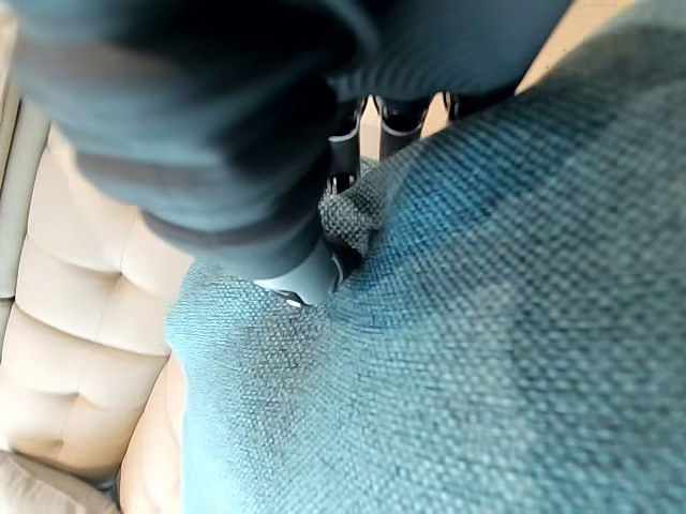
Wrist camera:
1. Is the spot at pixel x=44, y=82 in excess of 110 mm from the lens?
no
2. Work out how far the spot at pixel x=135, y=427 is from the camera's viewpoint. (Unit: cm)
Somewhere near 84.8 cm.
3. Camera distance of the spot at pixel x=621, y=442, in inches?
It's about 2.3 in away.
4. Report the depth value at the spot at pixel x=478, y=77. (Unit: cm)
Somewhere near 7.6 cm.
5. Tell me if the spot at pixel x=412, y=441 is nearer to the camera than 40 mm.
no
